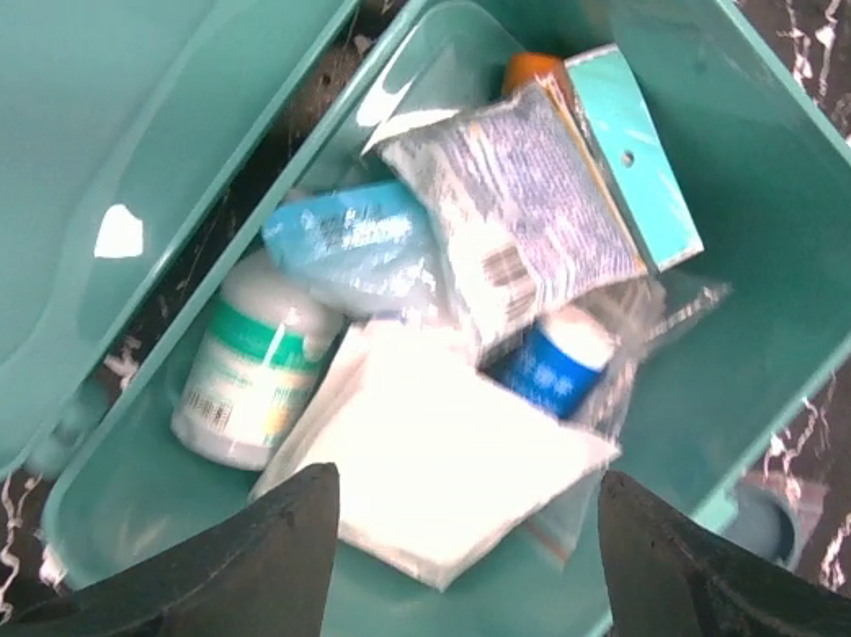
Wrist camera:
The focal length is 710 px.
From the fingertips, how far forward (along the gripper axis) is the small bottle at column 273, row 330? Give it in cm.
Around 9.1 cm
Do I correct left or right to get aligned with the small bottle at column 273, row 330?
Left
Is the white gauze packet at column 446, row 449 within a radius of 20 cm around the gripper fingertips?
Yes
